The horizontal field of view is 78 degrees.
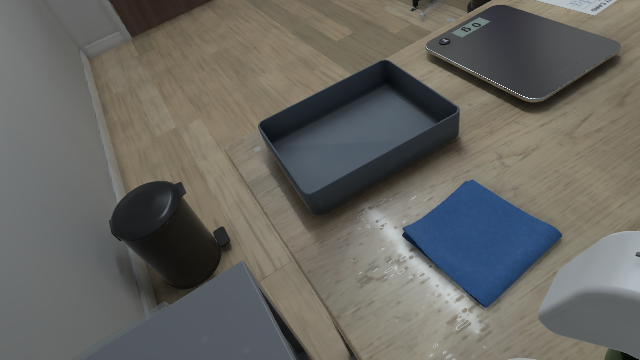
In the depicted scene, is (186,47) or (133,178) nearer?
(133,178)

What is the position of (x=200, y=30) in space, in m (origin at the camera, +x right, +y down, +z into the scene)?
(-0.950, -1.189, 3.136)

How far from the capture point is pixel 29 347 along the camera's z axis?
2.482 feet

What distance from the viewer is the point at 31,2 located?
8.263ft

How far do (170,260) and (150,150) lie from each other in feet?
3.342

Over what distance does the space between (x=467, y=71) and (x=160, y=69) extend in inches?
106.95

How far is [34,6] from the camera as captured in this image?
2535 mm

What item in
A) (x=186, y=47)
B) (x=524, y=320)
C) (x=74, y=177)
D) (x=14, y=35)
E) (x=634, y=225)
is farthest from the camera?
(x=186, y=47)

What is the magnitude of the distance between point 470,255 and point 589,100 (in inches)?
11.10

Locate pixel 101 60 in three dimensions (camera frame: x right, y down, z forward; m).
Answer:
(-1.768, -0.967, 3.192)

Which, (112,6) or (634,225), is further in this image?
(112,6)

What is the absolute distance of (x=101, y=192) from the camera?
1.689 m

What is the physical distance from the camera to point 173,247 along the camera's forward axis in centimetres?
135.1

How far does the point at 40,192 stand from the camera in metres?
1.161

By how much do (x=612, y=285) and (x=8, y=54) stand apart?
2041 mm

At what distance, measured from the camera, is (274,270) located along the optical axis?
148.6 cm

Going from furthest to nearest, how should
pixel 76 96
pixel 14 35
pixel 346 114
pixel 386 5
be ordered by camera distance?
pixel 386 5 → pixel 76 96 → pixel 14 35 → pixel 346 114

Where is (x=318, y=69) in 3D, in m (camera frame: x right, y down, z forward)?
(-0.009, -0.659, 2.351)

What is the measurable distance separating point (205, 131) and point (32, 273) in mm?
1381

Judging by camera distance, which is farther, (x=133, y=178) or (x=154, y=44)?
(x=154, y=44)

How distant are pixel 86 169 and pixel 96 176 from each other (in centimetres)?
8.0

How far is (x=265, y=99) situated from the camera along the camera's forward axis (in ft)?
7.441

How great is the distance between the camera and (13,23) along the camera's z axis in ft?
6.162
